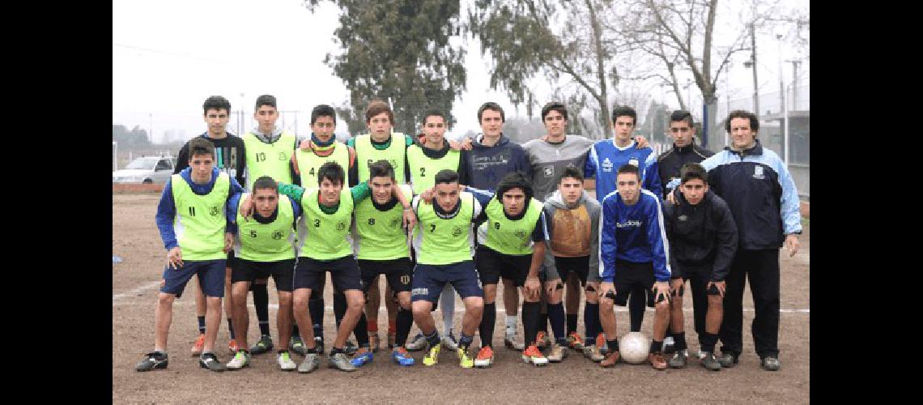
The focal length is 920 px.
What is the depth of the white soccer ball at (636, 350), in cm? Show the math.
Opposite edges: (634, 331), (634, 364)
Real size ≈ 23.8 cm
Size in pixels = 364 - 331 = 33 px
Distance = focal length * real size / size in pixels = 920 * 23.8 / 33 = 663.5 cm
